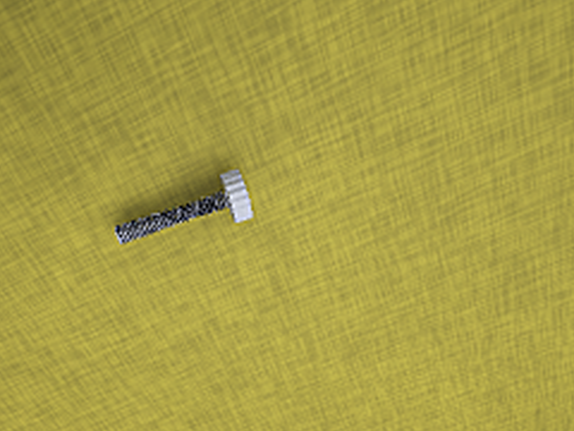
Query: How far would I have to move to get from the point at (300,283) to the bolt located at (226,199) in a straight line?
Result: 6 centimetres
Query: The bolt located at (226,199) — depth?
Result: 18 centimetres
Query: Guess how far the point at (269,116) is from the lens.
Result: 19 centimetres
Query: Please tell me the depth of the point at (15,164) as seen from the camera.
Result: 17 centimetres
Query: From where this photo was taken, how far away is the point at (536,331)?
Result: 27 centimetres
